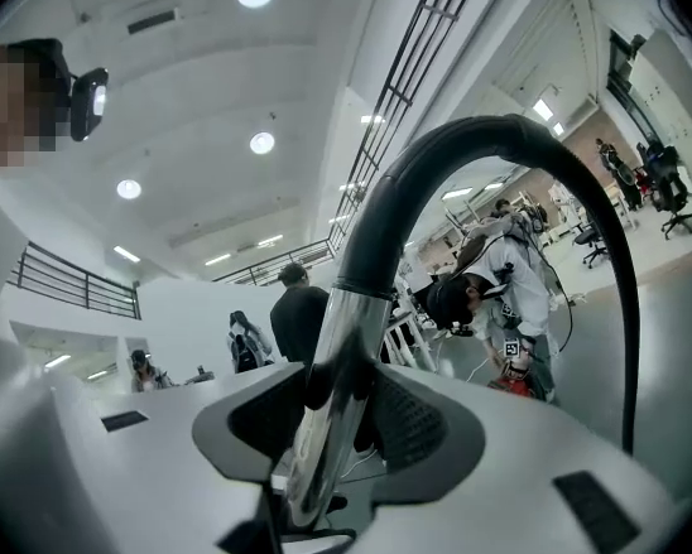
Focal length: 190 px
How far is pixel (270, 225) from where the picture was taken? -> 810.4 cm.
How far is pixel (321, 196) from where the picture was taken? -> 670.8 cm.
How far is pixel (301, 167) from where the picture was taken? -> 588.0 cm.
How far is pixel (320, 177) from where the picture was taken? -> 556.3 cm.
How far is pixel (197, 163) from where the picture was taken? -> 391.4 cm.
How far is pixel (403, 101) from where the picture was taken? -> 216.2 cm.
